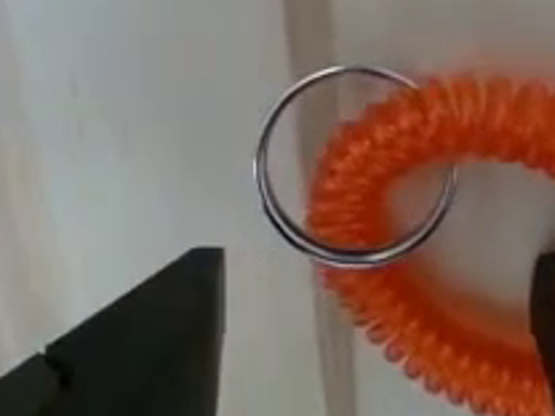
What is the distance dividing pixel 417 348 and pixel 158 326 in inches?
1.24

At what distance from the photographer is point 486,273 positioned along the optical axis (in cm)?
9.6

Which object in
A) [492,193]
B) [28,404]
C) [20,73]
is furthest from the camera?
[20,73]

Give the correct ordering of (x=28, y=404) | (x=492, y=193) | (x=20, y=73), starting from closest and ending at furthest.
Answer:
(x=28, y=404), (x=492, y=193), (x=20, y=73)

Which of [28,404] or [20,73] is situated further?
[20,73]

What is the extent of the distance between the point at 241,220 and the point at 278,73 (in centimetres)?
2.1

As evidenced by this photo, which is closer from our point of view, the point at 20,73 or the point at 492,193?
the point at 492,193

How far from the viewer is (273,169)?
0.339ft

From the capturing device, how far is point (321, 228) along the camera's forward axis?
0.305ft

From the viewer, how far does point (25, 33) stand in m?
0.11

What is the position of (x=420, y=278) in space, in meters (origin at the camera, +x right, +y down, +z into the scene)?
(0.016, 0.008, 0.098)

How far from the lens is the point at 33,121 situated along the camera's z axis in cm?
11.5

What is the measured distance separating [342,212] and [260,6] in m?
0.03

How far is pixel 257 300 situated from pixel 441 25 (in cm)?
4.5

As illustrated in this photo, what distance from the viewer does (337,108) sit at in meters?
0.10

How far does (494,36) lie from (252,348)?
0.06 m

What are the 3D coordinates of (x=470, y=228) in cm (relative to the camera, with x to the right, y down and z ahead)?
(2.1, 0.2, 9.4)

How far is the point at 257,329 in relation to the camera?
117mm

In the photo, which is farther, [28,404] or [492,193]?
[492,193]

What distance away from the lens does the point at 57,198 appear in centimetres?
11.9

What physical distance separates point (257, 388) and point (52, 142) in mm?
44

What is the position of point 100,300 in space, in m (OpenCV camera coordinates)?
(-0.025, 0.013, 0.125)

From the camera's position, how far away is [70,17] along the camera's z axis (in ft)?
0.34
